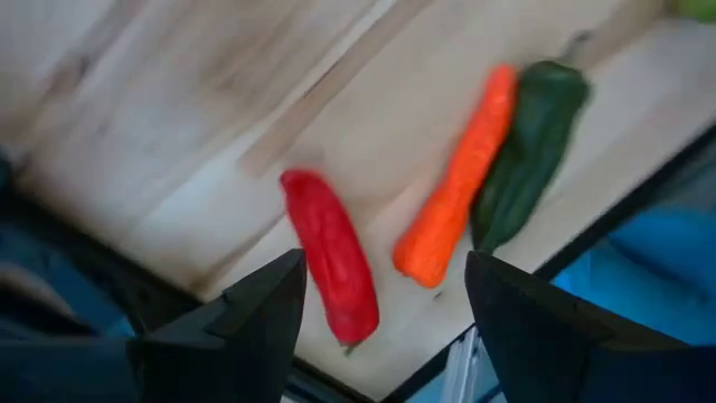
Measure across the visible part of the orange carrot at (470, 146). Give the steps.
Actual size: about 13.9 cm
Edge pixels: (412, 277), (507, 65)
Apparent size = sqrt((507 - 412)^2 + (277 - 65)^2) = 232 px
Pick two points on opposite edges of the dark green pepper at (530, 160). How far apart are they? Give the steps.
Actual size: about 3.6 cm
Edge pixels: (500, 149), (555, 170)
Apparent size = sqrt((555 - 500)^2 + (170 - 149)^2) = 59 px
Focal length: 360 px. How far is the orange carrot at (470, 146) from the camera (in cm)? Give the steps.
Distance from the camera = focal length * actual size / apparent size = 360 * 13.9 / 232 = 21.6 cm
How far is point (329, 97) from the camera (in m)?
0.202
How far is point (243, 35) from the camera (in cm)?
17.9
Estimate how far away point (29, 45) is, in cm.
16.0
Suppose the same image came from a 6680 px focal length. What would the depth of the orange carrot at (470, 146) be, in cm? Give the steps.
Distance from the camera = focal length * actual size / apparent size = 6680 * 13.9 / 232 = 400.2 cm
